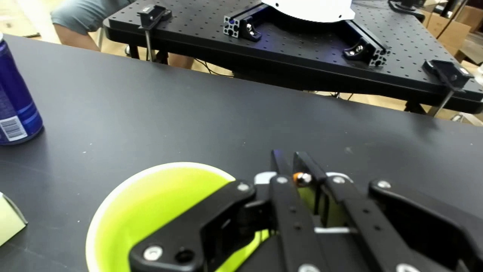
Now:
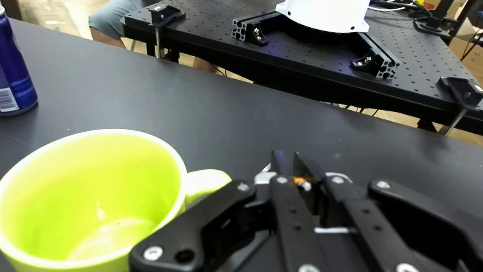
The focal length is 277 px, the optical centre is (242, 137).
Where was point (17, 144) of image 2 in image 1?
[36, 175]
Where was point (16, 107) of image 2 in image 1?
[24, 134]
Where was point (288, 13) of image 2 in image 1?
[276, 5]
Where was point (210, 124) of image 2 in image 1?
[224, 130]
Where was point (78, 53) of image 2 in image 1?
[67, 64]
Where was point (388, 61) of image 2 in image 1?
[380, 49]
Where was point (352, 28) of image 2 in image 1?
[340, 16]
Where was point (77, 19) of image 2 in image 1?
[31, 12]
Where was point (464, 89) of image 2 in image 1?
[450, 72]
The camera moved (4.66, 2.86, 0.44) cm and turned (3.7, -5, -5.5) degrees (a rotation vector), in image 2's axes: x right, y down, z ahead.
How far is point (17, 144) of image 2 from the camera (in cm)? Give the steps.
Match in image 1: (36, 175)
Lens distortion: small
Corrected for the turn = (36, 175) rotated by (-3.7, 5, 5.5) degrees = (66, 173)
Shift in x = 66 - 17 = 49 px
Pixels from centre = 66 - 242 = -176 px
Depth = (focal length × move right - pixels from centre × move ahead) / shift = (277 × 4.66 - (-176) × 0.44) / 49 = (1290.82 - (-77.44)) / 49 = 1368.26 / 49 = 27.9 cm
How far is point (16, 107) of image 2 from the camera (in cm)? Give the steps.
Match in image 1: (24, 134)
Lens distortion: small
Corrected for the turn = (24, 134) rotated by (-3.7, 5, 5.5) degrees = (61, 133)
Shift in x = 61 - 16 = 45 px
Pixels from centre = 61 - 242 = -181 px
Depth = (focal length × move right - pixels from centre × move ahead) / shift = (277 × 4.66 - (-181) × 0.44) / 45 = (1290.82 - (-79.64)) / 45 = 1370.46 / 45 = 30.5 cm
